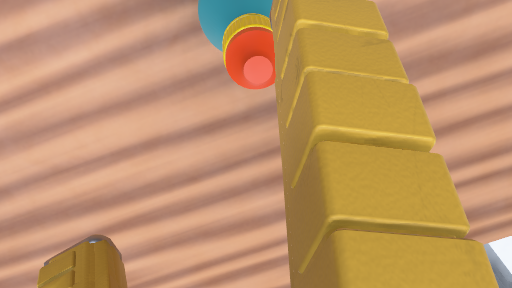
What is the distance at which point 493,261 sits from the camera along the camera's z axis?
0.922m

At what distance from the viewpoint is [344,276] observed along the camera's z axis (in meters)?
0.043

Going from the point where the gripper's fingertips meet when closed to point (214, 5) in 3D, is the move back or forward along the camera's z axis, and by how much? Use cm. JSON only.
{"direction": "forward", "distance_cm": 9.8}

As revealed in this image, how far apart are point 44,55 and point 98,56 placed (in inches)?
1.65

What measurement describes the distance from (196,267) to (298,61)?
44.4 centimetres

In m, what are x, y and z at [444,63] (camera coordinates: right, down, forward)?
(0.162, -0.069, 0.388)

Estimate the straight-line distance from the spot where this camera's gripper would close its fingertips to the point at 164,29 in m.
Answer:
0.252

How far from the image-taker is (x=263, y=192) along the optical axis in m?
0.441

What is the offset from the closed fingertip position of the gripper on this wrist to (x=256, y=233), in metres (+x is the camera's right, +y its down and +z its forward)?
(-0.001, 0.076, 0.326)

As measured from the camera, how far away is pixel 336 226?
4.9cm

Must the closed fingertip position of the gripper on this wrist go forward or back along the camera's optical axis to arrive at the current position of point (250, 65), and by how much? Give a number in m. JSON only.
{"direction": "forward", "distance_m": 0.040}

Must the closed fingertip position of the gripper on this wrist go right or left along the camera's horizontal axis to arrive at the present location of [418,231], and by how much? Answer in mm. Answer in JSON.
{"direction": "right", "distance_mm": 16}

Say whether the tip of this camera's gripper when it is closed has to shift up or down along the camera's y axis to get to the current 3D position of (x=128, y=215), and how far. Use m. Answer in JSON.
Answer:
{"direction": "down", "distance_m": 0.054}

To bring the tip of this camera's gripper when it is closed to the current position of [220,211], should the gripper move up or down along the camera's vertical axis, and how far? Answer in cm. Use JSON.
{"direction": "down", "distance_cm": 5.1}

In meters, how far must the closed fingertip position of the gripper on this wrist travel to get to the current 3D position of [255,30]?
0.077

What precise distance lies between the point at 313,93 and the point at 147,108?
343 millimetres

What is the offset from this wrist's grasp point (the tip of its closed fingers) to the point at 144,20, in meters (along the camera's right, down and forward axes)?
(-0.089, -0.113, 0.211)

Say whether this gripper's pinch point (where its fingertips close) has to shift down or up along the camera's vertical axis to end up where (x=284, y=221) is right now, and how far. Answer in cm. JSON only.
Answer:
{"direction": "down", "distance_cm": 6.3}

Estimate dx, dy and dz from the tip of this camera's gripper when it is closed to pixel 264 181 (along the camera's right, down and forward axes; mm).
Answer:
(6, 20, 295)

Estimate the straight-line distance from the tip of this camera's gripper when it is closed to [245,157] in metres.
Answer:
0.280
